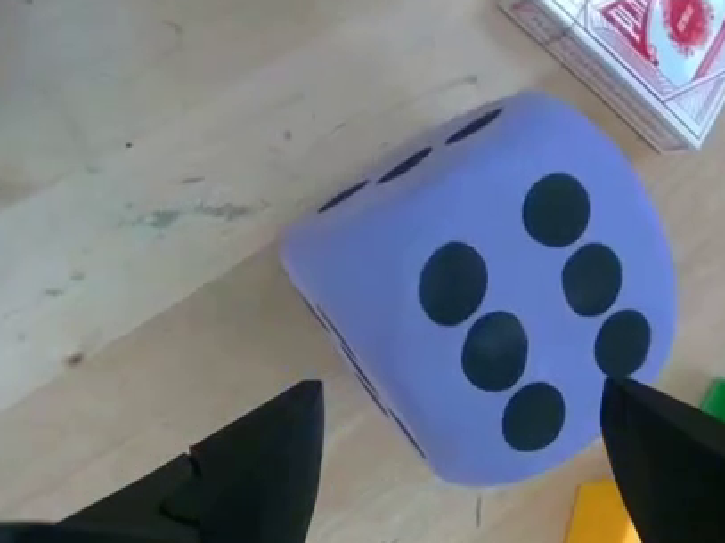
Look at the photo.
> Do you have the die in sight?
Yes
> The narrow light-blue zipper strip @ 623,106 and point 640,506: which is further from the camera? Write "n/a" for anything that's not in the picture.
n/a
